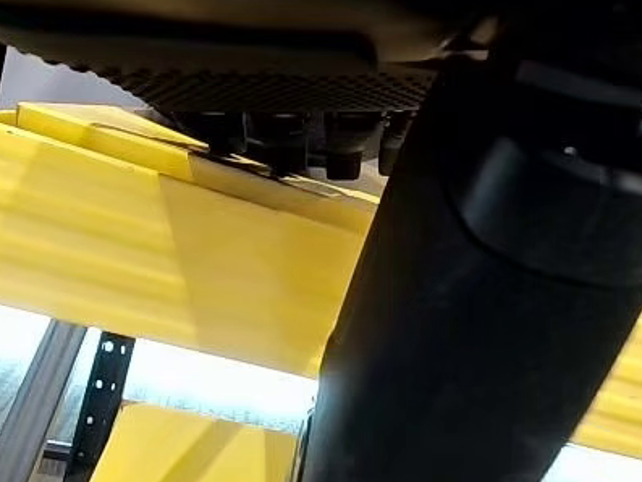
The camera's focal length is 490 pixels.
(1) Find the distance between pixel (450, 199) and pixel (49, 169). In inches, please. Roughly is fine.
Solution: 4 in.
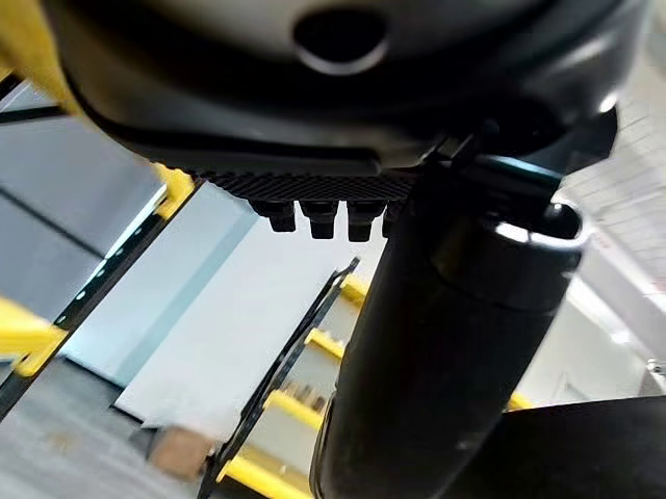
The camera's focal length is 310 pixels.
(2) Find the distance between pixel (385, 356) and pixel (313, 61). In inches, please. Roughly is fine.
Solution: 2 in.
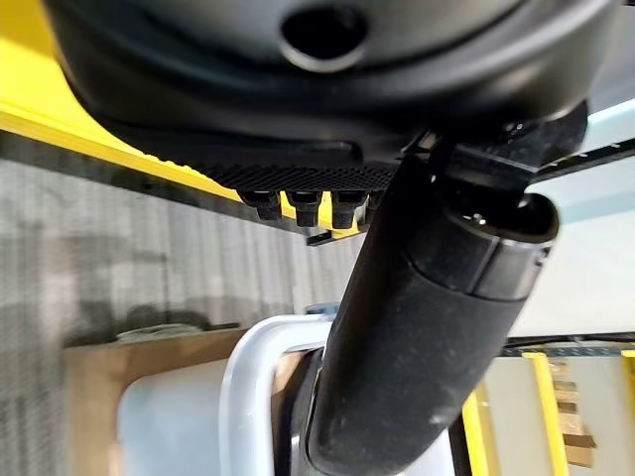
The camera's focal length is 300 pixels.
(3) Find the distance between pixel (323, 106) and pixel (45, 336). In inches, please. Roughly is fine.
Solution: 24 in.
